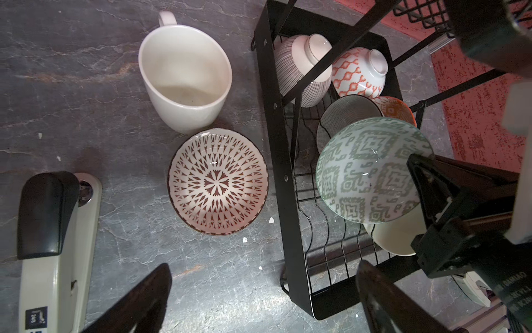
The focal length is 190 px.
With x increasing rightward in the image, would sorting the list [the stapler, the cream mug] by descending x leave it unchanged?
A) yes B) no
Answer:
B) no
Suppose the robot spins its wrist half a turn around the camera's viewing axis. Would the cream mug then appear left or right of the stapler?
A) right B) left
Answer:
B) left
